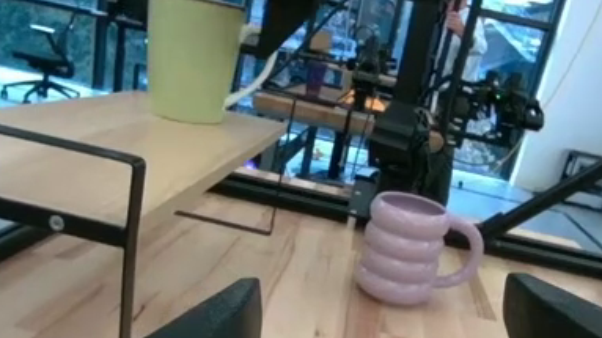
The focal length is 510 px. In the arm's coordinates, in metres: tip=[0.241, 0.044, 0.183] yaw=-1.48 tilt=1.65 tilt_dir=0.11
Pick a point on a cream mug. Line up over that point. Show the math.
Cream mug: at (197, 30)
Spot straight below the gripper: below the image
Offset right in the image ≈ -0.156 m
Offset up in the image ≈ 0.398 m
Image right, in the arm's axes = (cos(yaw), sin(yaw)) = (cos(-1.48), sin(-1.48)) = (0.091, -0.996)
Image up, in the arm's axes = (-sin(yaw), cos(yaw)) = (0.996, 0.091)
Move = offset right × image right + offset up × image up = -0.156 × (0.091, -0.996) + 0.398 × (0.996, 0.091) = (0.382, 0.192) m
Goal = tip + move = (0.241, 0.044) + (0.382, 0.192) = (0.623, 0.236) m
Length of the move = √(0.382² + 0.192²) = 0.428 m
Lined up before the move (within 0.02 m)? 0.428 ≥ 0.02, so no
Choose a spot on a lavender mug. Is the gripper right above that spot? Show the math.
Lavender mug: at (411, 222)
Spot straight below the gripper: below the image
Offset right in the image ≈ 0.083 m
Offset up in the image ≈ 0.396 m
Image right, in the arm's axes = (cos(yaw), sin(yaw)) = (cos(-1.48), sin(-1.48)) = (0.091, -0.996)
Image up, in the arm's axes = (-sin(yaw), cos(yaw)) = (0.996, 0.091)
Move = offset right × image right + offset up × image up = 0.083 × (0.091, -0.996) + 0.396 × (0.996, 0.091) = (0.402, -0.047) m
Goal = tip + move = (0.241, 0.044) + (0.402, -0.047) = (0.643, -0.003) m
Length of the move = √(0.402² + (-0.047)²) = 0.405 m
Lined up (within 0.02 m)? 0.405 ≥ 0.02, so no
